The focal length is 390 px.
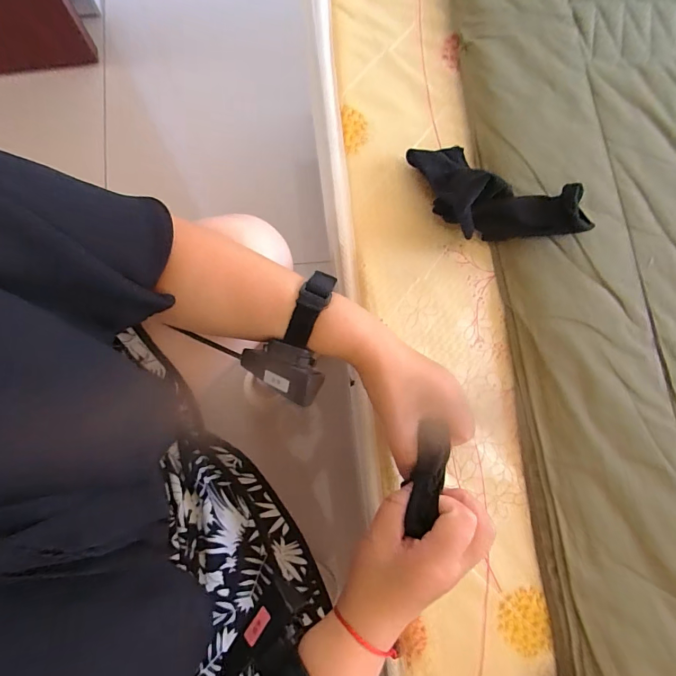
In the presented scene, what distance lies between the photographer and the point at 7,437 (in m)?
0.187

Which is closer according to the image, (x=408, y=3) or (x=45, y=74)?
(x=408, y=3)

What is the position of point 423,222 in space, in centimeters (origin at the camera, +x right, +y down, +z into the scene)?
(10.0, -13.6, 46.4)

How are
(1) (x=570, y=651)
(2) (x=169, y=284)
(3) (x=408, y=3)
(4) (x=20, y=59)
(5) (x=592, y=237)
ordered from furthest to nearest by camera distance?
(4) (x=20, y=59) > (3) (x=408, y=3) > (5) (x=592, y=237) > (1) (x=570, y=651) > (2) (x=169, y=284)

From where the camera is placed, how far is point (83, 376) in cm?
23.5

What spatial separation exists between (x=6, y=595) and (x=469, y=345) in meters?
0.410

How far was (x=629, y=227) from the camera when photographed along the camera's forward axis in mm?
464

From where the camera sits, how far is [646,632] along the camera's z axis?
389 millimetres

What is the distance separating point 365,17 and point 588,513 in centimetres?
64.8

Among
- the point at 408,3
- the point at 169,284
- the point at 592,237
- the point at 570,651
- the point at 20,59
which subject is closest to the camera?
the point at 169,284

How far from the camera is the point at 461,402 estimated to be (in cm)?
33.2

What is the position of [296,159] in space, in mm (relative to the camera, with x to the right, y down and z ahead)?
(-119, -512, 1128)

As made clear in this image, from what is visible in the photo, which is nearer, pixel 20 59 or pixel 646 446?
pixel 646 446

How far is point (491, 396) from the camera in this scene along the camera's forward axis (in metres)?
0.435

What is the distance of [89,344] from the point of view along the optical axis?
24.5 cm

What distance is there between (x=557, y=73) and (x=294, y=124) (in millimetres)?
755

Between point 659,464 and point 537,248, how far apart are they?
0.836 feet

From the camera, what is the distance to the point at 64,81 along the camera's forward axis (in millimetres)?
973

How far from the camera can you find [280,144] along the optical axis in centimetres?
111.0

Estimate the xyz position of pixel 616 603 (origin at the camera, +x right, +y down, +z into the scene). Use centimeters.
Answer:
(27.8, 26.6, 39.4)

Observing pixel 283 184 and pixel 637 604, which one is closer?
pixel 637 604

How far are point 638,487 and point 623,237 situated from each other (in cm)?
27.8

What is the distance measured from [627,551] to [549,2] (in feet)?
2.145
